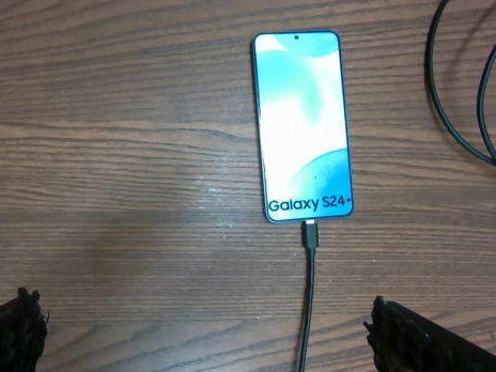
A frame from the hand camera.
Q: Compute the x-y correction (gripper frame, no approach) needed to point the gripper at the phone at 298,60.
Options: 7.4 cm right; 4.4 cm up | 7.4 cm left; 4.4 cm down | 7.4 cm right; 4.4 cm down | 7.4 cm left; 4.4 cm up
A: 7.4 cm right; 4.4 cm up
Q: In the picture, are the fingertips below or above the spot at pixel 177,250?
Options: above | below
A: below
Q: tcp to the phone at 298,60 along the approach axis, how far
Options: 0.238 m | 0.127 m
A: 0.238 m
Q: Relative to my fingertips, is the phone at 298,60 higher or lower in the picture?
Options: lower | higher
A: higher
